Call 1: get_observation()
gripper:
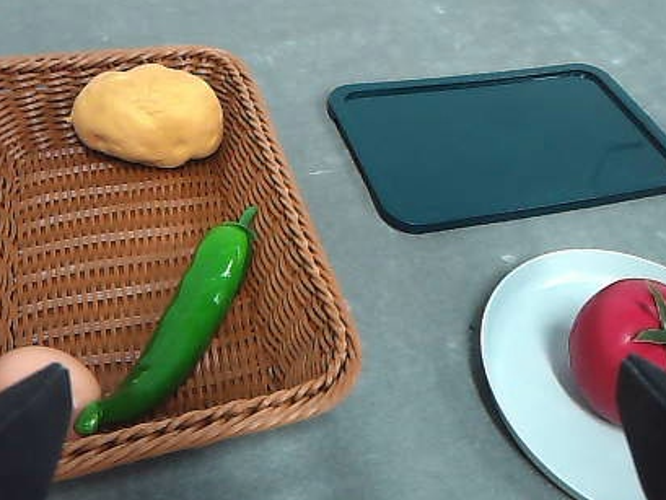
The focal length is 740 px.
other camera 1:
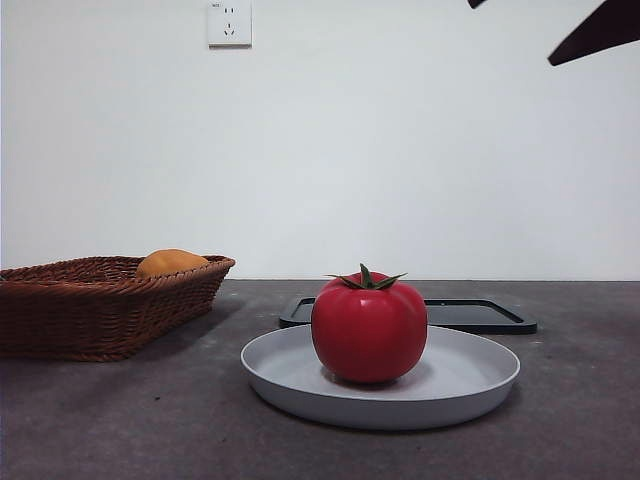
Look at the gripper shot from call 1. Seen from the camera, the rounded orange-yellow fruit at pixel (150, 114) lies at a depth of 45.8 cm.
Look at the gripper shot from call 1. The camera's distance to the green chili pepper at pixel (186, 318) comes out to 39.2 cm.
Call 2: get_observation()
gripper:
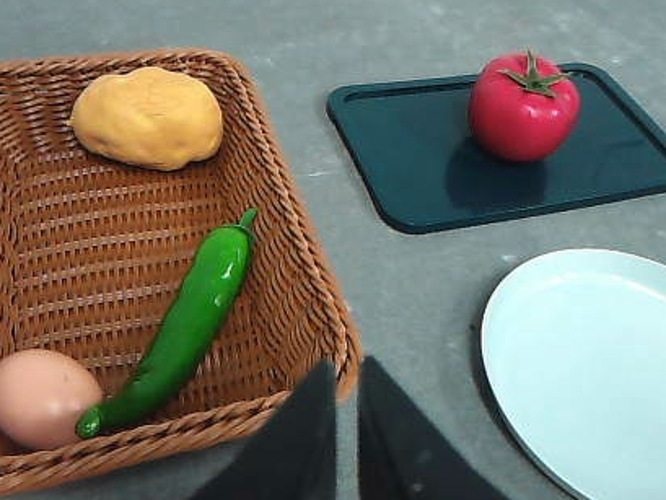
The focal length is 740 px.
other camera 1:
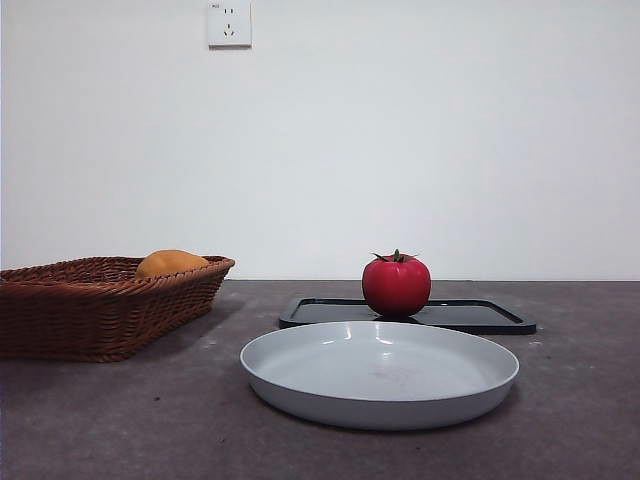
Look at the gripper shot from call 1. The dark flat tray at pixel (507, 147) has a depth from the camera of 58.1 cm.
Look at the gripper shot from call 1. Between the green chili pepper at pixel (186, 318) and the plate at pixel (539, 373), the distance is 20.7 cm.
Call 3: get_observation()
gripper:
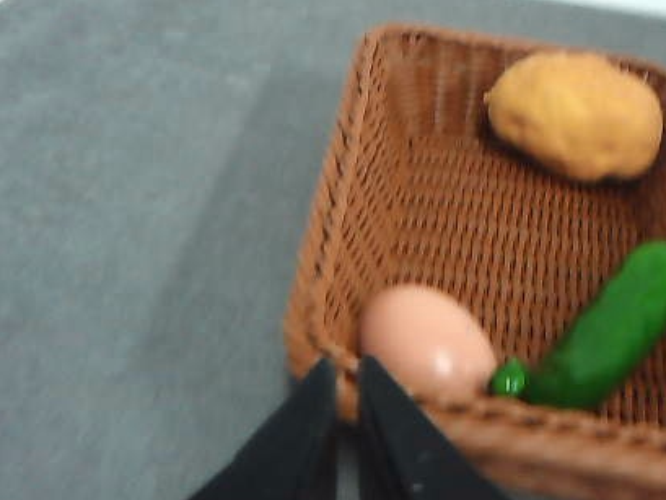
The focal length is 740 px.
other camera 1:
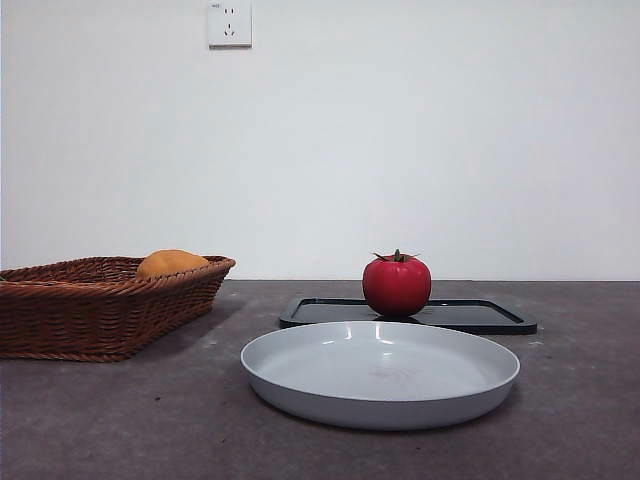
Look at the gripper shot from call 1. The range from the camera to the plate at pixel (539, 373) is 43.9 cm.
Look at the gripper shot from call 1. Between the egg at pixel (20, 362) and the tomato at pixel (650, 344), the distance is 31.3 cm.
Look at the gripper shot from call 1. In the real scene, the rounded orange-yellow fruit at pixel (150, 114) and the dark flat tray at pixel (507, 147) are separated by 28.0 cm, point to point.
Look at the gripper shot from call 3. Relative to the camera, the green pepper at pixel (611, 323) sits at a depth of 28.7 cm.
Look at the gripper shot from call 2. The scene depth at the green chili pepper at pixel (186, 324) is 39.0 cm.
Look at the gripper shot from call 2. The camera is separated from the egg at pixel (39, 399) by 34.5 cm.
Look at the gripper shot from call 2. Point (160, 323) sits 39.8 cm from the camera.
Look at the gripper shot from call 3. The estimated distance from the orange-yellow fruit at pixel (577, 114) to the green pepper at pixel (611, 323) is 13.6 cm.
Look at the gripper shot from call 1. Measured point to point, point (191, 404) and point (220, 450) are 2.8 cm apart.
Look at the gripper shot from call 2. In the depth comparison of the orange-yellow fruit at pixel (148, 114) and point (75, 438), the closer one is point (75, 438).
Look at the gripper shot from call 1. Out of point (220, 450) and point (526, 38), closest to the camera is point (220, 450).
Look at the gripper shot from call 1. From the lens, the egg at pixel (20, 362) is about 35.4 cm away.
